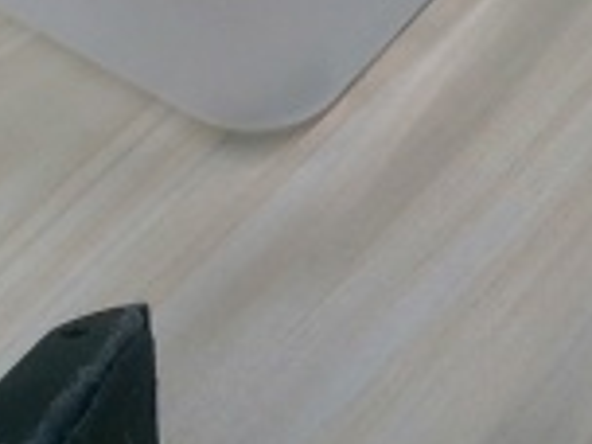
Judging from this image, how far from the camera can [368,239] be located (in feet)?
0.583

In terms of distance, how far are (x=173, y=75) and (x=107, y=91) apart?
2.8 cm

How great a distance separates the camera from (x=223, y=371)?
16.1cm

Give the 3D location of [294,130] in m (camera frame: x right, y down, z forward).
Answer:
(0.000, -0.020, 0.195)

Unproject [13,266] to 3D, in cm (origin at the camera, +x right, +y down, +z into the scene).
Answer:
(-5.7, 1.0, 17.6)

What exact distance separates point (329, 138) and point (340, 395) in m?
0.063

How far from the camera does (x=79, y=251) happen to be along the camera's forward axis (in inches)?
7.01

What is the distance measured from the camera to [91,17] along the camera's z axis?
0.605ft

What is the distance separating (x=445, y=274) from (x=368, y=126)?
43 mm

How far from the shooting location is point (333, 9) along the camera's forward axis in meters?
0.165

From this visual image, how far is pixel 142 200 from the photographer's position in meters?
0.185

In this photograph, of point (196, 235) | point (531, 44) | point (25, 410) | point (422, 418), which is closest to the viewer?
point (25, 410)

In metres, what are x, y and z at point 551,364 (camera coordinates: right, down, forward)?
(0.050, 0.028, 0.159)

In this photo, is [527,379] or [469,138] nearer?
[527,379]

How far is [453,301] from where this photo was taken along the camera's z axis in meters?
0.168

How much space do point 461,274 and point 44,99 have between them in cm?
10.3

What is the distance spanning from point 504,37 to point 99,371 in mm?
160

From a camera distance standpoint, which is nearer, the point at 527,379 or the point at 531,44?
the point at 527,379

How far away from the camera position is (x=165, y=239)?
17.9 cm

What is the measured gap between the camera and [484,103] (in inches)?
7.85

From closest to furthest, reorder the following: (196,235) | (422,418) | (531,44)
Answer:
1. (422,418)
2. (196,235)
3. (531,44)

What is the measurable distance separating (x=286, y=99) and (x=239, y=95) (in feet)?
0.034

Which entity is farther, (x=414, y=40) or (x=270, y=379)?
(x=414, y=40)
